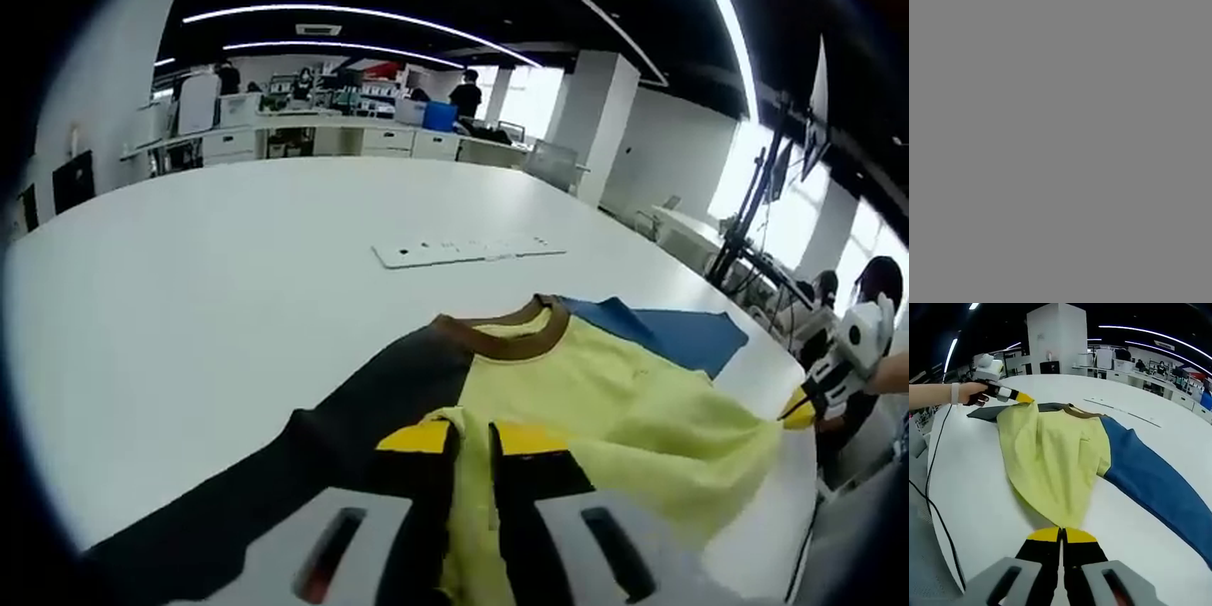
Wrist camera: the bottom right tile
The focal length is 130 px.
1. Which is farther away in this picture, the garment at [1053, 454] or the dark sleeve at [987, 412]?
Between the dark sleeve at [987, 412] and the garment at [1053, 454], the one that lies farther from the camera is the dark sleeve.
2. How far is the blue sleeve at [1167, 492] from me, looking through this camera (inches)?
The estimated depth of the blue sleeve at [1167, 492] from the camera is 6.1 in.
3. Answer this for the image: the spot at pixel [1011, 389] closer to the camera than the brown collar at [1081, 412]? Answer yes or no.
yes
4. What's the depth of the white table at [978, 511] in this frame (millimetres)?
The white table at [978, 511] lies at roughly 154 mm from the camera.
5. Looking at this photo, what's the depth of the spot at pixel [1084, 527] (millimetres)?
From the viewpoint of this photo, the spot at pixel [1084, 527] is 138 mm away.
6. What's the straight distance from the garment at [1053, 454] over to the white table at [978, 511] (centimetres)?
Straight-line distance, the garment at [1053, 454] to the white table at [978, 511]: 14.2 cm.
